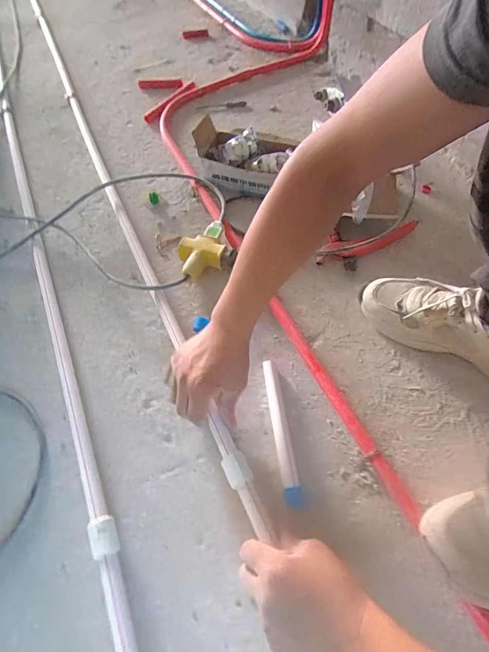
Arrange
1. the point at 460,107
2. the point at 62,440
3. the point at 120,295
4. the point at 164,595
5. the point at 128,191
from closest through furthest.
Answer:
the point at 460,107, the point at 164,595, the point at 62,440, the point at 120,295, the point at 128,191

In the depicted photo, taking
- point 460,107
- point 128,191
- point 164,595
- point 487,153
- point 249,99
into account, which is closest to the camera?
point 460,107

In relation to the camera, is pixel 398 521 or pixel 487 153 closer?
pixel 487 153

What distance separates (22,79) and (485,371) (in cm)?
138.4

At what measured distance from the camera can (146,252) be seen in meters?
0.677

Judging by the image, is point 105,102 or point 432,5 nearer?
point 432,5

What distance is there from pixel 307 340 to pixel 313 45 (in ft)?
3.374

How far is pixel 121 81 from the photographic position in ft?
3.443

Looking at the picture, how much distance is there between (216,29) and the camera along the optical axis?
1.260 m

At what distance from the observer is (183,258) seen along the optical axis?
2.163ft

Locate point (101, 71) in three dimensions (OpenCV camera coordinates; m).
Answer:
(-0.433, -0.771, 1.092)

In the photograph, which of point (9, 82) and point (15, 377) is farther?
point (9, 82)

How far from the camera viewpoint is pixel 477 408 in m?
0.506

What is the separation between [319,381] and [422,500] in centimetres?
19.2

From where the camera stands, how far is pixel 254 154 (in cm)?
76.2

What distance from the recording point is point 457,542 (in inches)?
14.52

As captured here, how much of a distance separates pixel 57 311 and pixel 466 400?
25.75 inches

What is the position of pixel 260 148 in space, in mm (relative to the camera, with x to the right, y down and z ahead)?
(33, -365, 743)

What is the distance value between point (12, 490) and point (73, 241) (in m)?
0.442

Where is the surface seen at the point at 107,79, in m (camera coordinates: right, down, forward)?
(-0.407, -0.732, 1.073)

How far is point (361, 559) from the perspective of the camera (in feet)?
1.362

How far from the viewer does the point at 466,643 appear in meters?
0.374

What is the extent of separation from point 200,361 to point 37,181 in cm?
65.5
